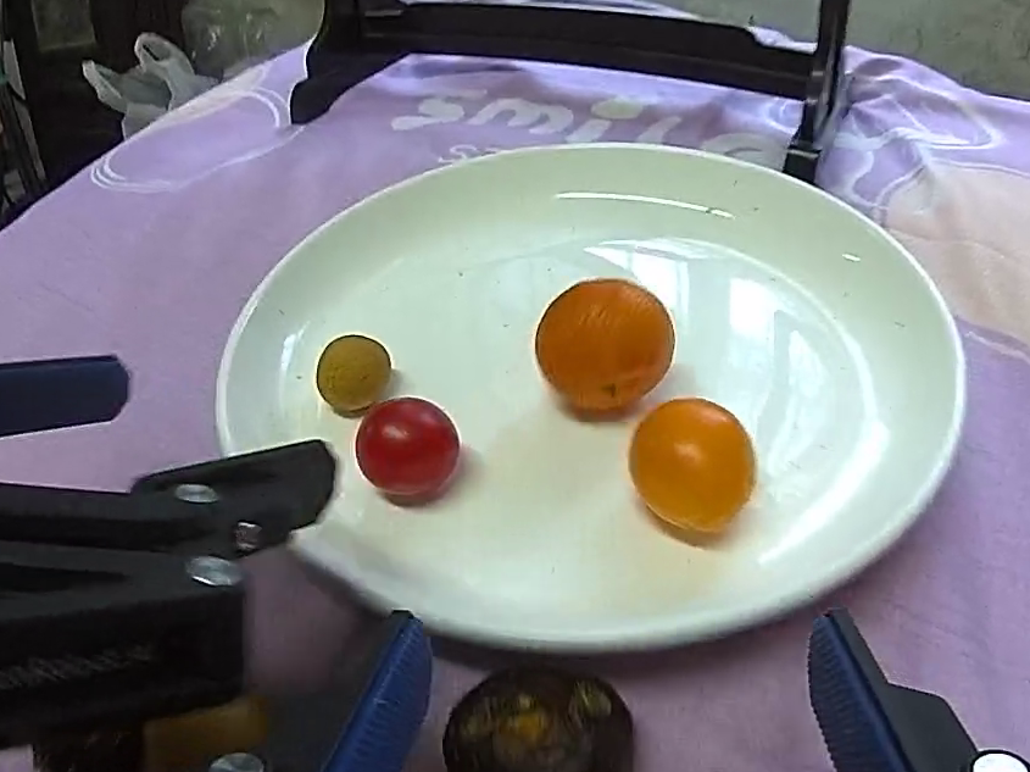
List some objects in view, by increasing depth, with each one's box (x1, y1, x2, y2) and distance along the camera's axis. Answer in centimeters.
1. orange tomato: [629, 398, 756, 534], 20.3 cm
2. red cherry tomato: [355, 398, 461, 500], 21.0 cm
3. orange tomato: [535, 278, 675, 415], 23.0 cm
4. white oval plate: [217, 144, 964, 651], 27.1 cm
5. white plastic bag: [82, 33, 217, 139], 94.3 cm

